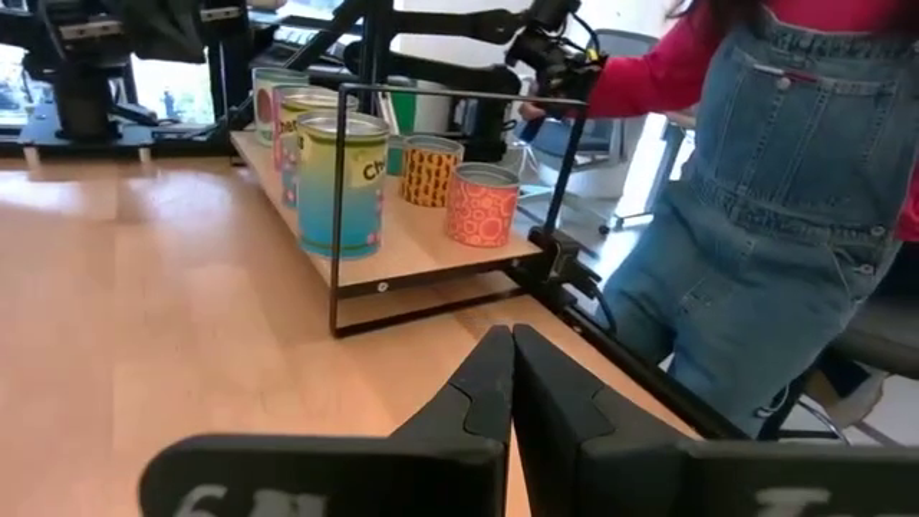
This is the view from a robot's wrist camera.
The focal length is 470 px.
* **the can at (483, 194) width estimate:** 6.0 cm.
* **distance camera to the can at (483, 194):** 40.1 cm.
